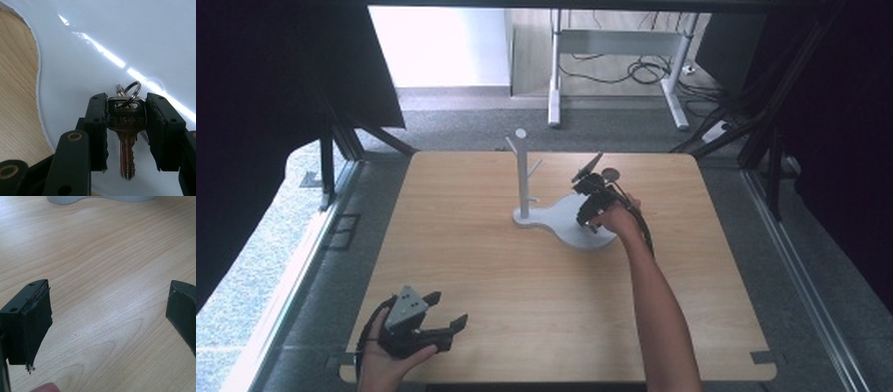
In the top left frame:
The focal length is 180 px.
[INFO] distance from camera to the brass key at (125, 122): 9.3 cm
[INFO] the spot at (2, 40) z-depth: 15.2 cm
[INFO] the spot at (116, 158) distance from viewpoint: 12.5 cm
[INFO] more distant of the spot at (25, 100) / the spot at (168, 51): the spot at (25, 100)
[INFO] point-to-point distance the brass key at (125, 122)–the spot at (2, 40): 12.6 cm
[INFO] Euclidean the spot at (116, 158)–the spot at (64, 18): 11.0 cm
